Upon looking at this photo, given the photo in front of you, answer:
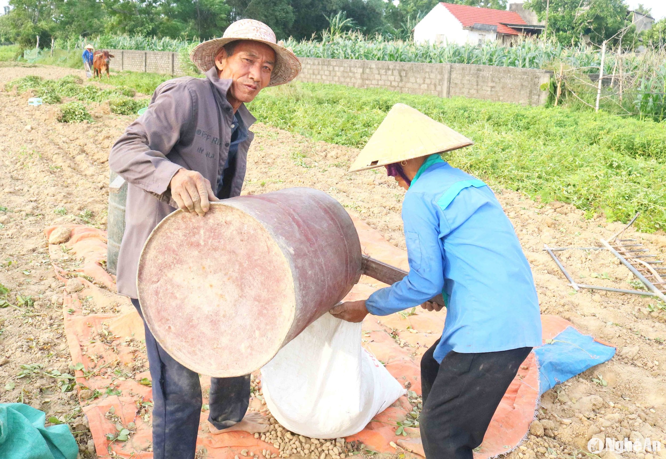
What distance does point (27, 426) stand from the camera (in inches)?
84.4

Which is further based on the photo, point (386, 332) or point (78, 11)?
point (78, 11)

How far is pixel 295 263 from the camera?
1.59 metres

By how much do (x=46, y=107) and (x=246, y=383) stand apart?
10.6 metres

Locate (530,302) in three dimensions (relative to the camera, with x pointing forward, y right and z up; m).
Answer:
(1.94, 0.73, -0.27)

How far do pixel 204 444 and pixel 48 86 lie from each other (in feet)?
45.4

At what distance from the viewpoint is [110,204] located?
4.07m

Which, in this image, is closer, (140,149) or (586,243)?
(140,149)

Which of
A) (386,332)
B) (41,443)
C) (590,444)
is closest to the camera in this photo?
(41,443)

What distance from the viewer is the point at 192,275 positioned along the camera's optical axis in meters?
1.74

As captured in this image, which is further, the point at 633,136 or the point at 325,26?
the point at 325,26

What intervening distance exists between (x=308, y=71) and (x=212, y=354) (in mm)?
18788

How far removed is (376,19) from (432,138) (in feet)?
130

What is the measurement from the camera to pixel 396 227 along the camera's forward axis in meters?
5.57

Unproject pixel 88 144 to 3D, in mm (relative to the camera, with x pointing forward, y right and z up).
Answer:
(8352, -3892, 1344)

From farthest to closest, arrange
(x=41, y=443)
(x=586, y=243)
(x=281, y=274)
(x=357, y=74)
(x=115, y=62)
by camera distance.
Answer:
(x=115, y=62) → (x=357, y=74) → (x=586, y=243) → (x=41, y=443) → (x=281, y=274)

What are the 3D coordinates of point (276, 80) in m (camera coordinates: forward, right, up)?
(2.51, -0.27, 0.71)

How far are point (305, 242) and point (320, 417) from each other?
3.34ft

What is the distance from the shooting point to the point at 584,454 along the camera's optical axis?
8.25 feet

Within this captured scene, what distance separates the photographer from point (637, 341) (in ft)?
11.6

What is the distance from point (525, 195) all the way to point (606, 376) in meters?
3.70

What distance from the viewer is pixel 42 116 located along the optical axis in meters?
10.2

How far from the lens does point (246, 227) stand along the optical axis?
161cm
